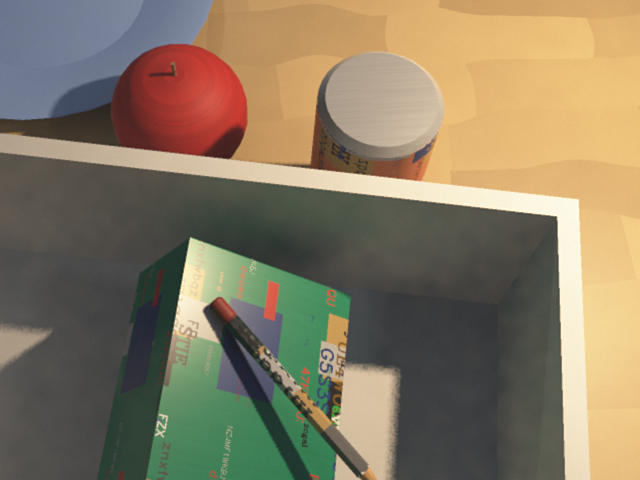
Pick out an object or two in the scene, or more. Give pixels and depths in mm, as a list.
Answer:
- can (377, 117): 429 mm

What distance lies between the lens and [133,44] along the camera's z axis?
579 mm

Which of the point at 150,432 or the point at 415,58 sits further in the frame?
the point at 415,58

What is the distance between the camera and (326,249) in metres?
0.472

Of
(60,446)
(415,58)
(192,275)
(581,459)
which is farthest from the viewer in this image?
(415,58)

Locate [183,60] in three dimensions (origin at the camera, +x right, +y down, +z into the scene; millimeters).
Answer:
(-79, -104, 495)

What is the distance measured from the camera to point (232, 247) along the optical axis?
1.580 ft

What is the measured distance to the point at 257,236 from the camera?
46.6 centimetres

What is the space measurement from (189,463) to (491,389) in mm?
198

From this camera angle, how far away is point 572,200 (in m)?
0.417

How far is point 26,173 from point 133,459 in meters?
0.153

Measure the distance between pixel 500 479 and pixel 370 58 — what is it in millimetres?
238

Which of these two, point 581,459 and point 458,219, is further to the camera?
point 458,219

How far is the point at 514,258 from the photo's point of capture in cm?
45.9

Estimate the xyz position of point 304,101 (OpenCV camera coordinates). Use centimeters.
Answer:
(-1.1, -9.4, 57.8)

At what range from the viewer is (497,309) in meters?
0.517

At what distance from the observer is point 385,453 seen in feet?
1.558

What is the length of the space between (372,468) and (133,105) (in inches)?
9.67
